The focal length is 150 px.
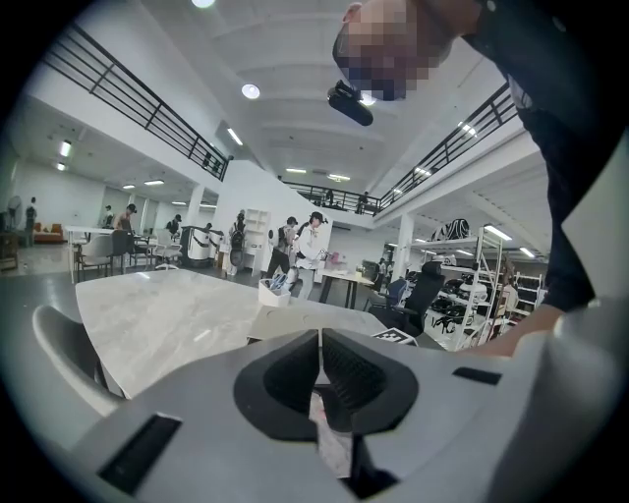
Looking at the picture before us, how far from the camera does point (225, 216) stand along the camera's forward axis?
4251 mm

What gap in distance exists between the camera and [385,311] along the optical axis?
1.518 meters

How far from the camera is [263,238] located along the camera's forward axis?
13.876 feet

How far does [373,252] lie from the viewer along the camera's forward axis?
20.011 ft

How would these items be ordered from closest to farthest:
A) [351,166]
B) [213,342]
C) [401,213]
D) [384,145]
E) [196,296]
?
[213,342], [196,296], [401,213], [384,145], [351,166]

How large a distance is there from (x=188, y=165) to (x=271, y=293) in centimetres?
457.0

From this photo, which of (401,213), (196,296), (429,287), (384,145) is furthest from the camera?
(384,145)

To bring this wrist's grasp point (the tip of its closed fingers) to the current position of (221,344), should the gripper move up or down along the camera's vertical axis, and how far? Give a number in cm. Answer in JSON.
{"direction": "down", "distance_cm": 18.2}

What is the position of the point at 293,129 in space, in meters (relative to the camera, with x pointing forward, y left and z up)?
(5.042, 0.906, 5.185)

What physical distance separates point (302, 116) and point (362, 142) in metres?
2.598

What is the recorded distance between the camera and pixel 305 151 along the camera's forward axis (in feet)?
21.039

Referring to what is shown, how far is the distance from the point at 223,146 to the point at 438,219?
367.16 inches

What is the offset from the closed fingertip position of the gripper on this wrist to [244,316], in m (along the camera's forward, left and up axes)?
(0.362, 0.260, -0.172)

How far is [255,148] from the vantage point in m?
5.584

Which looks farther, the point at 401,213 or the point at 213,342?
the point at 401,213

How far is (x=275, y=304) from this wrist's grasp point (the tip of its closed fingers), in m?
0.525

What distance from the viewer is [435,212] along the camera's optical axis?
2.990m

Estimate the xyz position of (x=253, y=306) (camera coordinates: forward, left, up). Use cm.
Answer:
(57.4, 26.0, -22.1)

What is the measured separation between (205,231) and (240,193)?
1662mm

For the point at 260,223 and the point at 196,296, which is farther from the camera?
the point at 260,223

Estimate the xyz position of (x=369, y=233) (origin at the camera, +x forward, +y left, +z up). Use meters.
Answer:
(6.067, -2.304, 0.862)

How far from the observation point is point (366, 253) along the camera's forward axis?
6.109m

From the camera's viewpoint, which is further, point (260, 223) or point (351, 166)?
point (351, 166)

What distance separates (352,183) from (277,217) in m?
6.233

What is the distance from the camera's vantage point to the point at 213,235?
380.8 centimetres

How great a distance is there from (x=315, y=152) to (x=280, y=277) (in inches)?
297.99

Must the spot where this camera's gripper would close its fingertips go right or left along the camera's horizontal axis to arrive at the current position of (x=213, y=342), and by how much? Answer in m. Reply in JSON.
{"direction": "left", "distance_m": 0.271}
